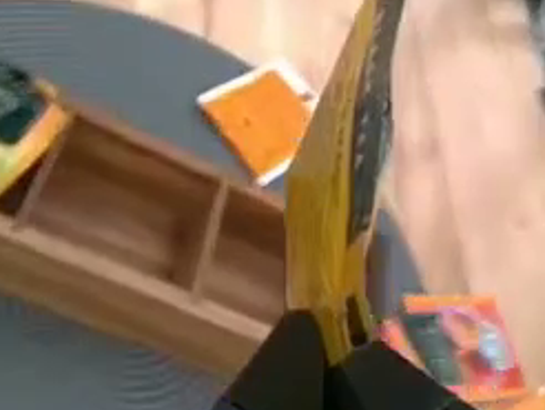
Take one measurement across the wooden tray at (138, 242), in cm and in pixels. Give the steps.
True size ≈ 8.8 cm
Edges: (2, 291), (94, 112)
Size in the image = √((94 − 2)² + (291 − 112)²) = 201 px
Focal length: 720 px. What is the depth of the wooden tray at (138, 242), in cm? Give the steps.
Distance from the camera = focal length × true size ÷ size in the image = 720 × 8.8 ÷ 201 = 31.5 cm
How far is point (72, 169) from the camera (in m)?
0.345
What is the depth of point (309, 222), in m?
0.112
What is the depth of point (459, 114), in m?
0.543
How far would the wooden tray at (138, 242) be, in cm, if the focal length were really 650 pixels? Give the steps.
Distance from the camera = focal length × true size ÷ size in the image = 650 × 8.8 ÷ 201 = 28.5 cm
